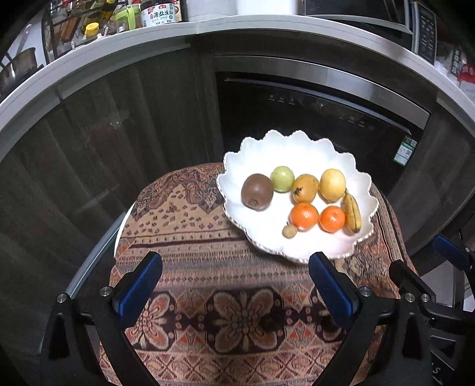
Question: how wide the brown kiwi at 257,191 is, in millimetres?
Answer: The breadth of the brown kiwi at 257,191 is about 55 millimetres.

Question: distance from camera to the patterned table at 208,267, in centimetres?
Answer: Looking through the camera, the patterned table at 208,267 is about 27 centimetres away.

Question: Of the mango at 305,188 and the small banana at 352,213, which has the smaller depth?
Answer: Checking the mango at 305,188 against the small banana at 352,213, the one with less depth is the small banana.

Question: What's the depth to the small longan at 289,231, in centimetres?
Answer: From the lens, the small longan at 289,231 is about 28 centimetres away.

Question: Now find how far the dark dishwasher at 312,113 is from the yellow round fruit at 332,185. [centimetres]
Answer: The estimated distance from the dark dishwasher at 312,113 to the yellow round fruit at 332,185 is 23 centimetres.

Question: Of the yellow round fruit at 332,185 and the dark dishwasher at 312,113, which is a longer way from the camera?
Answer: From the camera's viewpoint, the farther of the yellow round fruit at 332,185 and the dark dishwasher at 312,113 is the dark dishwasher.

